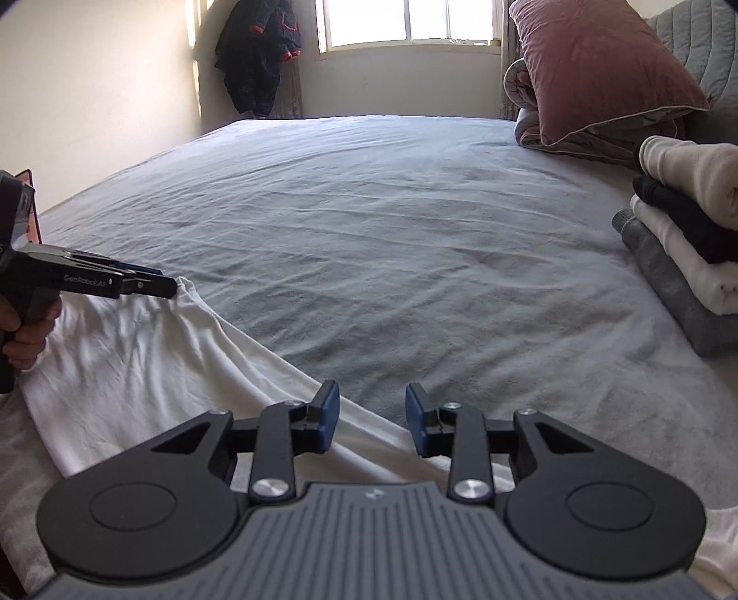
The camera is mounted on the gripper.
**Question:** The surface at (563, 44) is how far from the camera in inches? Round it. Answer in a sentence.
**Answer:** By my estimate, the surface at (563, 44) is 20 inches from the camera.

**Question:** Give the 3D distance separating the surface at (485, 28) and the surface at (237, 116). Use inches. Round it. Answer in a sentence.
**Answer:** Going straight from the surface at (485, 28) to the surface at (237, 116) covers 79 inches.

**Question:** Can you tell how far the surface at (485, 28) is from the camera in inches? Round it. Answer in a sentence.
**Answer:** The distance between the lens and the surface at (485, 28) is 71 inches.

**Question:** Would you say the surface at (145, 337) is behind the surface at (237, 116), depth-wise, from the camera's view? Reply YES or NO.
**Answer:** NO

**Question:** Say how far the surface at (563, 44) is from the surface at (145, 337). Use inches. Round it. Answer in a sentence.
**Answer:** A straight line from the surface at (563, 44) to the surface at (145, 337) would be 35 inches long.

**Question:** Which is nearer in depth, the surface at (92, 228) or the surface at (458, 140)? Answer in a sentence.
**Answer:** In the comparison between the surface at (92, 228) and the surface at (458, 140), the closer to the camera is the surface at (92, 228).

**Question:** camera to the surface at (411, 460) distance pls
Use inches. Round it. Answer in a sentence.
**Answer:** The surface at (411, 460) sits 5 inches from the camera.

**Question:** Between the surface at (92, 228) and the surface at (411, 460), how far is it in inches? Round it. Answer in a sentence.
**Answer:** The surface at (411, 460) and the surface at (92, 228) sit about 29 inches from each other.

